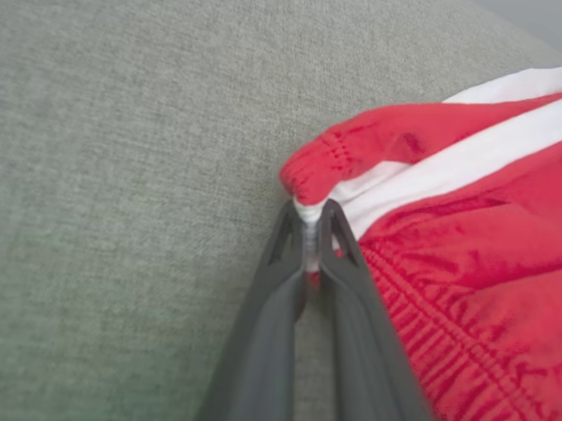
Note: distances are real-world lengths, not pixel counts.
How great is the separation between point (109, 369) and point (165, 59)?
3.73 inches

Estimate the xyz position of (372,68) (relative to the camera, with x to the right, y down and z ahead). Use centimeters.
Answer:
(4.2, -6.6, 16.4)

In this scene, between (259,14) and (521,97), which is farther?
(521,97)

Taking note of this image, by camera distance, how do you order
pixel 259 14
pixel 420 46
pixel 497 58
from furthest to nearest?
pixel 497 58 > pixel 420 46 > pixel 259 14

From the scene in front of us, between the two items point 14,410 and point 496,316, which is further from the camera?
point 496,316

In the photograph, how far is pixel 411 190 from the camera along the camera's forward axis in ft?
0.415

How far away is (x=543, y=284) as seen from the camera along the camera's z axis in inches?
4.97

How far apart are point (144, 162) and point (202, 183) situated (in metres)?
0.017

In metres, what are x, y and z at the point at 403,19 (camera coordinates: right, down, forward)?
(0.069, -0.108, 0.195)

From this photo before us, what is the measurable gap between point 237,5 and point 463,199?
0.121m

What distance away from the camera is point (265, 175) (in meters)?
0.122

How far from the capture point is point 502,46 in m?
0.225

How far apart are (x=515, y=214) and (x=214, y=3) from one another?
0.148 meters

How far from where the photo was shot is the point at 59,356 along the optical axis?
0.089 metres

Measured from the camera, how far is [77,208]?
3.97 inches

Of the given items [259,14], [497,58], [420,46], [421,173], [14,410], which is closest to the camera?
[14,410]

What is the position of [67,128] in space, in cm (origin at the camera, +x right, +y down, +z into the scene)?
(-5.9, -2.3, 10.7)

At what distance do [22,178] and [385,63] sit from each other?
0.149 m

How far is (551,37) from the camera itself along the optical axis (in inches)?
22.16

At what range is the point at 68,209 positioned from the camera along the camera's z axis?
10.0 centimetres

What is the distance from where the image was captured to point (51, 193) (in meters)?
0.100

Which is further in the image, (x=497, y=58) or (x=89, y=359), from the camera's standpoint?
(x=497, y=58)

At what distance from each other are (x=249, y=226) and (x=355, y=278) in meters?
0.047
